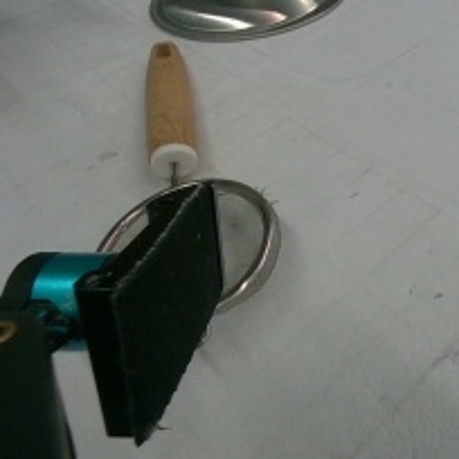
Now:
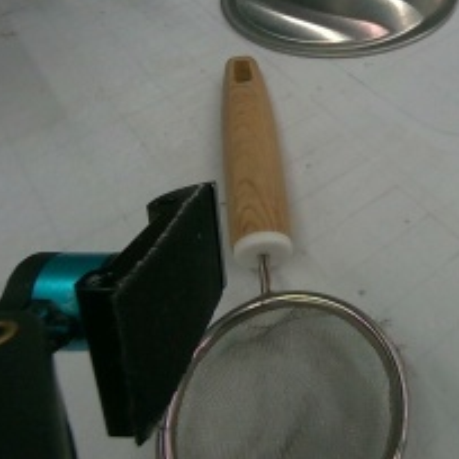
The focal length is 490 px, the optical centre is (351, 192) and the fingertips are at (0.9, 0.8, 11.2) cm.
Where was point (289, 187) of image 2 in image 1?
[200, 129]
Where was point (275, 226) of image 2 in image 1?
[182, 141]
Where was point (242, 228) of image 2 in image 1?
[155, 144]
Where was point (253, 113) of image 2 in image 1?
[169, 75]
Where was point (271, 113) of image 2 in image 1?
[188, 81]
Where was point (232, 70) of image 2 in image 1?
[155, 51]
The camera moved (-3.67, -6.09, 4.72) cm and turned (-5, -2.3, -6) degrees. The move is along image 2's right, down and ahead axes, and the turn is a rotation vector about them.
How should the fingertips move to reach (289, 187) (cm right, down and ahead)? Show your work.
Match in image 1: (200, 129)
Lens distortion: small
With the camera's turn undone = (200, 129) rotated by (5, 2.3, 6) degrees = (229, 71)
Disparity in y = 71 - 187 = -116 px
Pixels from centre = 71 - 192 = -121 px
Depth = (focal length * move down - pixels from centre * move ahead) / disparity = (490 * (-6.09) - (-121) * 4.72) / (-116) = (-2984.1 - (-571.12)) / (-116) = -2412.98 / (-116) = 20.8 cm
Right of the camera = (x - centre x) * depth / focal length = (289 - 351) * 20.8 / 490 = -2.6 cm
Down from the camera = (y - centre y) * depth / focal length = (187 - 192) * 20.8 / 490 = -0.2 cm
Offset = (right, down, depth) - fingertips = (-2.6, -0.2, 20.8) - (0.9, 0.8, 11.2) = (-3.5, -1.0, 9.6) cm
Between the fingers? no
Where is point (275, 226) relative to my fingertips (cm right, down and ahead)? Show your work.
Match in image 1: (182, 141)
Lens distortion: small
With the camera's turn undone = (182, 141) rotated by (5, 2.3, 6) degrees = (210, 82)
Disparity in y = 82 - 226 = -144 px
Pixels from centre = 82 - 192 = -110 px
Depth = (focal length * move down - pixels from centre * move ahead) / disparity = (490 * (-6.09) - (-110) * 4.72) / (-144) = (-2984.1 - (-519.2)) / (-144) = -2464.9 / (-144) = 17.1 cm
Right of the camera = (x - centre x) * depth / focal length = (275 - 351) * 17.1 / 490 = -2.7 cm
Down from the camera = (y - centre y) * depth / focal length = (226 - 192) * 17.1 / 490 = 1.2 cm
Offset = (right, down, depth) - fingertips = (-2.7, 1.2, 17.1) - (0.9, 0.8, 11.2) = (-3.6, 0.4, 5.9) cm
Between the fingers? no
